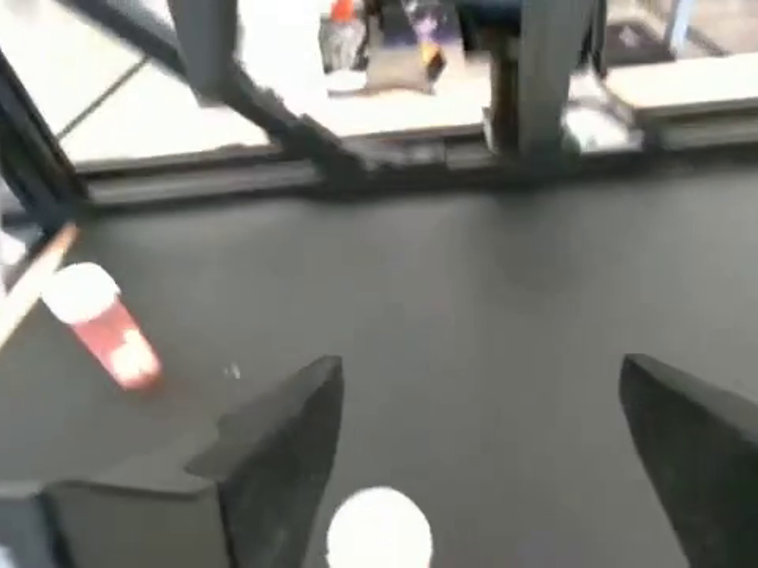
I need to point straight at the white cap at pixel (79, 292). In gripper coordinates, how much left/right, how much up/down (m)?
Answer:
Left by 0.172 m, down by 0.028 m
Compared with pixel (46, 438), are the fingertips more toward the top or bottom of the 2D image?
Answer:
Top
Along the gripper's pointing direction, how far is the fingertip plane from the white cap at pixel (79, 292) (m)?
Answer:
0.120 m
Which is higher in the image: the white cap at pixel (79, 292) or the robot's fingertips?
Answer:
The white cap at pixel (79, 292)
